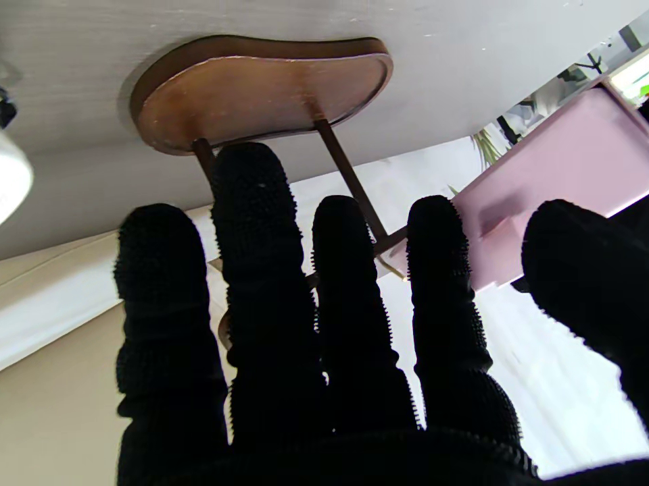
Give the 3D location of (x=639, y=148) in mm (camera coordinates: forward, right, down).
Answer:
(140, 129, -39)

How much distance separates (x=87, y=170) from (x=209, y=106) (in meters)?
0.126

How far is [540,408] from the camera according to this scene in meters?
0.701

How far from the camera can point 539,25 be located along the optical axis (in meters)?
0.461

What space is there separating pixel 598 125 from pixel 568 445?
809 millimetres

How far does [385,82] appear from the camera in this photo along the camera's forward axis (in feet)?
1.221

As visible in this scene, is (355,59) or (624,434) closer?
(355,59)

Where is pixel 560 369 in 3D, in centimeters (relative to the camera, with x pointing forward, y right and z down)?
(77.7, 52.1, 27.9)

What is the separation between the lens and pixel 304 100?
13.46 inches

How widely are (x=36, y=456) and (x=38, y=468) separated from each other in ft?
0.034

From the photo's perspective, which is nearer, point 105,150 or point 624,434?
point 105,150

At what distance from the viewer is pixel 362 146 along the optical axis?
591 millimetres

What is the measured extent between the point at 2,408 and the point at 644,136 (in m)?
0.509

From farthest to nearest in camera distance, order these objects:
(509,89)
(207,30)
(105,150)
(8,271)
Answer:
(509,89), (8,271), (105,150), (207,30)

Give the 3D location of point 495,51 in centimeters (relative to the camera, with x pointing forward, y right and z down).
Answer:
(47.8, 23.1, -25.9)

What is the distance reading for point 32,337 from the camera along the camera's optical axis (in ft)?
1.253

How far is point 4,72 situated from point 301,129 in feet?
0.807

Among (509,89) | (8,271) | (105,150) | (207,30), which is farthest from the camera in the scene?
(509,89)

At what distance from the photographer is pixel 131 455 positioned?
8.2 cm

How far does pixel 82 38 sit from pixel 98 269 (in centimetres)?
29.1

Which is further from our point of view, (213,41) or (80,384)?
(80,384)

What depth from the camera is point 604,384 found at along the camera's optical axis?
0.845 meters

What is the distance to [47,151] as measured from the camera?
0.280m
